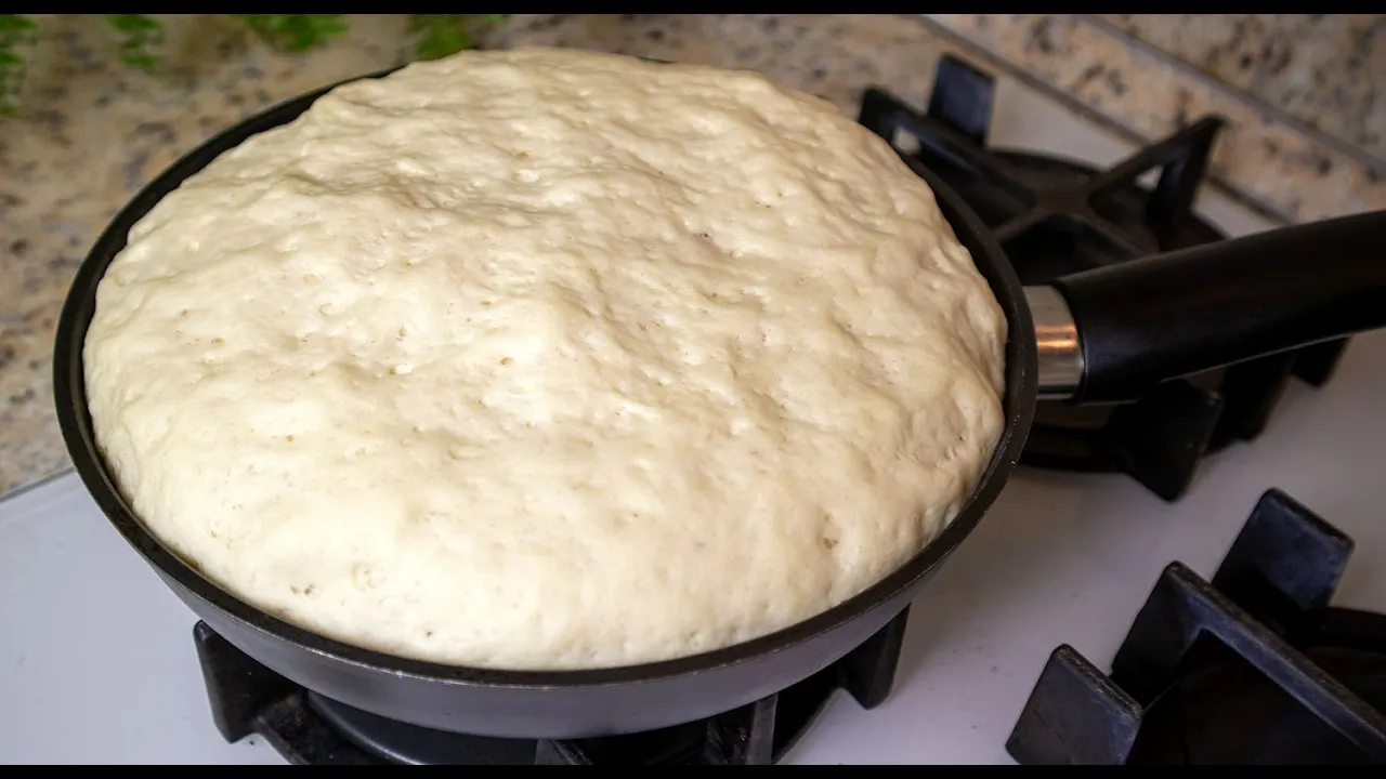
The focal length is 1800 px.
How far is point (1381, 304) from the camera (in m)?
0.56
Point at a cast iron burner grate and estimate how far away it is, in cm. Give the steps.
Pixel: (404, 742)
Endpoints: (216, 720), (880, 703)
Span in the image = sqrt((880 - 216)^2 + (720 - 703)^2) = 664 px
Physical span ≈ 18.8 cm
Depth = focal length * physical span / span in the image = 1800 * 18.8 / 664 = 51.0 cm
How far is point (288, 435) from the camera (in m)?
0.45
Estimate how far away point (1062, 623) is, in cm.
56.8
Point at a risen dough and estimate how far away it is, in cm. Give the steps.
Pixel: (550, 360)
Endpoints: (87, 374), (1001, 354)
Span in the image = sqrt((1001 - 87)^2 + (374 - 354)^2) = 914 px
Physical span ≈ 24.1 cm
Depth = focal length * physical span / span in the image = 1800 * 24.1 / 914 = 47.5 cm
